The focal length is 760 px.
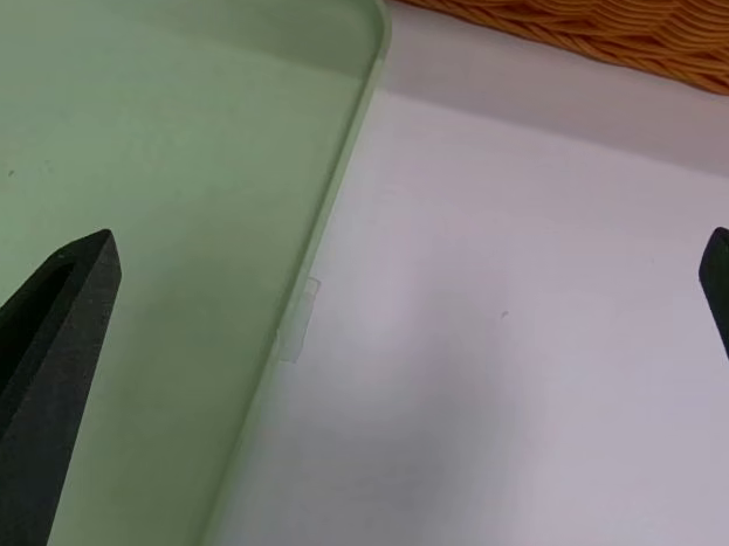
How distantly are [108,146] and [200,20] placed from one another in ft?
0.223

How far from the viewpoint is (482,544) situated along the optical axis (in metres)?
0.226

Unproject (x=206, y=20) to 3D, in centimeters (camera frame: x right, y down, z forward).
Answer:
(-6.4, -10.2, 30.5)

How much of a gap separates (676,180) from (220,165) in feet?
0.554

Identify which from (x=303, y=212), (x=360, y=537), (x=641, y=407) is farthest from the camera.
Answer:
(x=303, y=212)

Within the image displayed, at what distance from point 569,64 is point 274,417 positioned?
0.183 meters

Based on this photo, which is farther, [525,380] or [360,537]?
[525,380]

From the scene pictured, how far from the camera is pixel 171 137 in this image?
0.280 meters

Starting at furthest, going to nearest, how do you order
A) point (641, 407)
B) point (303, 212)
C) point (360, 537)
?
1. point (303, 212)
2. point (641, 407)
3. point (360, 537)

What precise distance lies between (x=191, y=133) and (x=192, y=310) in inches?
2.80

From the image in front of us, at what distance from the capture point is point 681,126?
297 millimetres

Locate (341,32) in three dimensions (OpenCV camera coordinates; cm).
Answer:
(-1.0, -9.6, 30.5)

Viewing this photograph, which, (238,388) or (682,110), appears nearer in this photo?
(238,388)

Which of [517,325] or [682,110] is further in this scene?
[682,110]

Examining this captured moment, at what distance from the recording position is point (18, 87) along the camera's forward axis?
0.940 ft

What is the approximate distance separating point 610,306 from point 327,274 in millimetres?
97

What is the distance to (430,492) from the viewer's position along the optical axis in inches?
9.11

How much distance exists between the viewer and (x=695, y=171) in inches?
11.33

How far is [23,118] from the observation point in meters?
0.280

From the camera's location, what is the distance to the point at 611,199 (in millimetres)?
281

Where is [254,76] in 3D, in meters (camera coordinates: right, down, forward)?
(-0.043, -0.076, 0.294)

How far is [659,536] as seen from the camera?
229 mm

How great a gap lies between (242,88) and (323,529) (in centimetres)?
16.5
